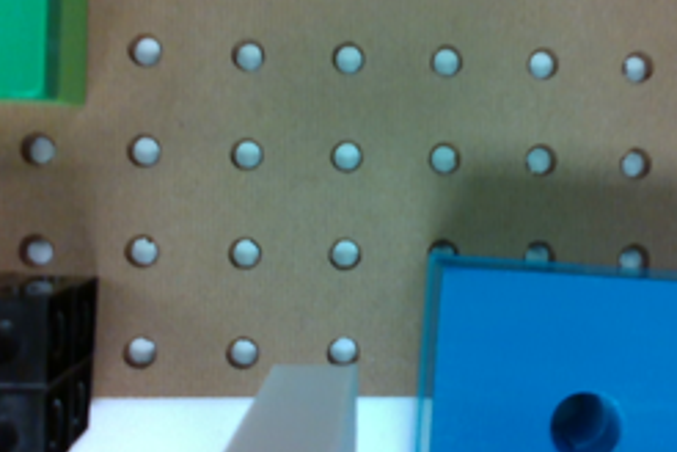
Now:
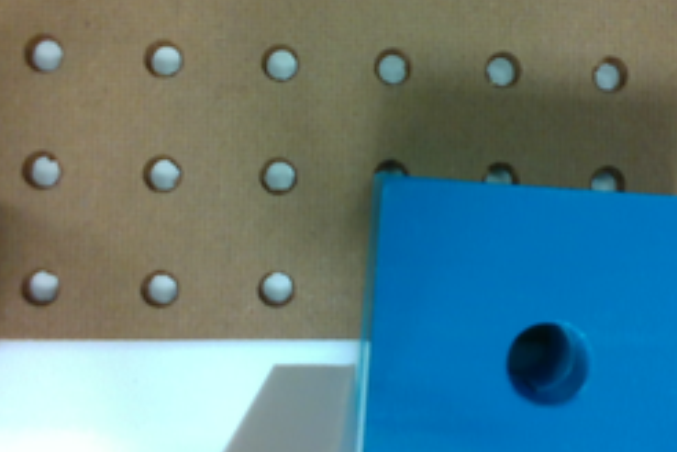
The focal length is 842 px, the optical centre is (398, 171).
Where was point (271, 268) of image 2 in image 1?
[338, 334]
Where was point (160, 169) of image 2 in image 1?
[243, 248]
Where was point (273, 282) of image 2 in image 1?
[340, 345]
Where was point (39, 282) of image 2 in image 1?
[138, 347]
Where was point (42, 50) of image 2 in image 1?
[142, 147]
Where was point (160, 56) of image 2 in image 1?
[243, 151]
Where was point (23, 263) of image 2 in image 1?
[125, 331]
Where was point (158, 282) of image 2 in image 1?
[240, 346]
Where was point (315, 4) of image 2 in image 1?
[377, 104]
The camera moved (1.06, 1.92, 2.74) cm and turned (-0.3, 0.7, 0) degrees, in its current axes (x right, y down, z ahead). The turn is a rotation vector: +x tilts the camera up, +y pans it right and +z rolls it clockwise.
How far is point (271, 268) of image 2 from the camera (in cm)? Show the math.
In image 1: (338, 334)
Lens distortion: small
With the camera's turn undone = (338, 334) rotated by (0.3, -0.7, 0) degrees = (328, 330)
Shift in y = 330 − 268 = 62 px
Pixels from centre = 330 − 171 = 159 px
Depth = (focal length × move down − pixels from centre × move ahead) / shift = (842 × 1.92 − 159 × 2.74) / 62 = (1616.64 − 435.66) / 62 = 1180.98 / 62 = 19.0 cm
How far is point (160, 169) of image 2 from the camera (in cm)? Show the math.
In image 1: (243, 248)
Lens distortion: small
With the camera's turn undone = (243, 248) rotated by (0.3, -0.7, 0) degrees = (232, 244)
Shift in y = 244 − 169 = 75 px
Pixels from centre = 244 − 171 = 73 px
Depth = (focal length × move down − pixels from centre × move ahead) / shift = (842 × 1.92 − 73 × 2.74) / 75 = (1616.64 − 200.02) / 75 = 1416.62 / 75 = 18.9 cm
